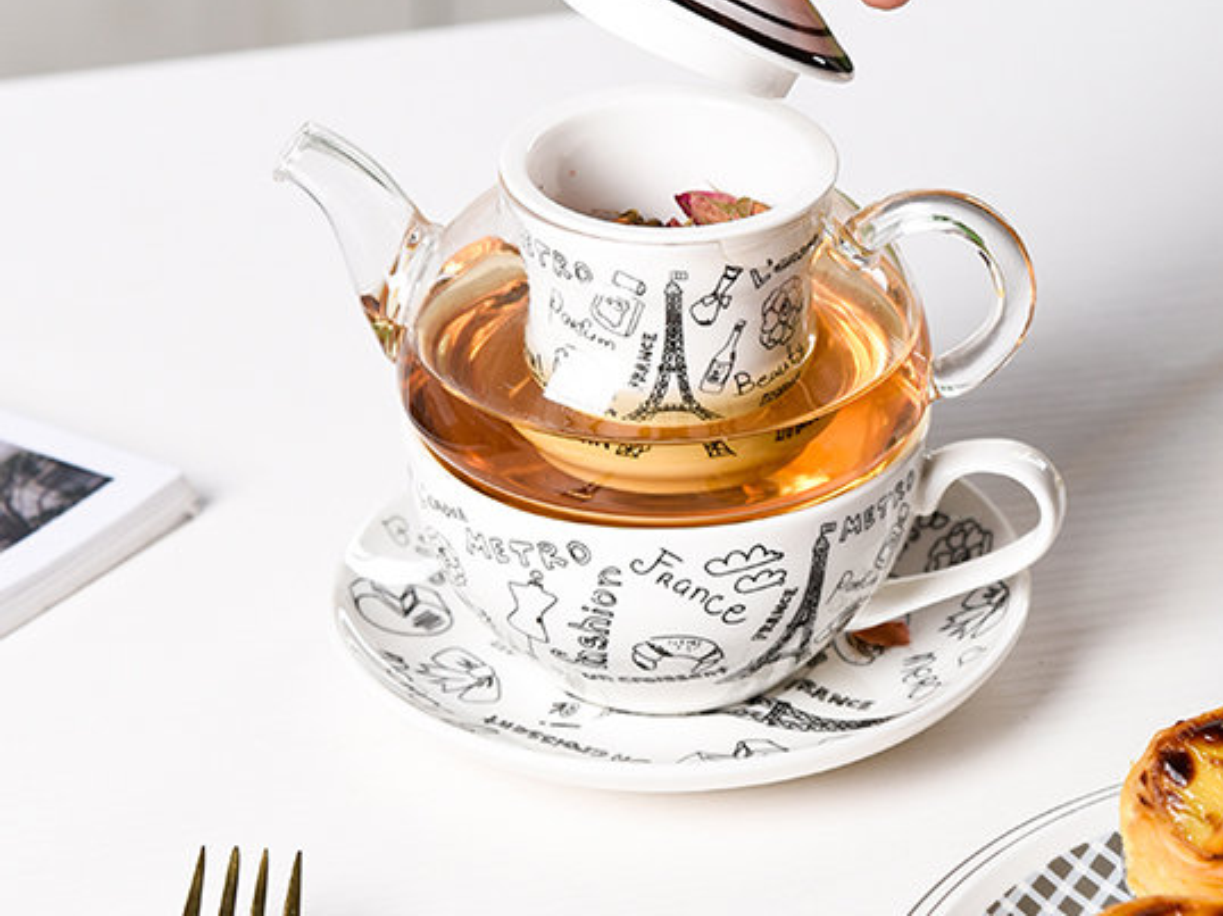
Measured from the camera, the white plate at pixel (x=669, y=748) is 67.3 centimetres away.
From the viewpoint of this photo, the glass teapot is 65.3 centimetres away.
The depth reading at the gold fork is 61.4 centimetres.
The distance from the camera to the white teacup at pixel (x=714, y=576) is 64.7 centimetres.
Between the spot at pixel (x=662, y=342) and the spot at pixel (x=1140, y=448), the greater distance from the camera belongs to the spot at pixel (x=1140, y=448).
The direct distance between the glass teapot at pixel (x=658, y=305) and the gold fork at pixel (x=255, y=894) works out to 15.0 centimetres.
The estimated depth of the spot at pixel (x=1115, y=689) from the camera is 70.5 centimetres.
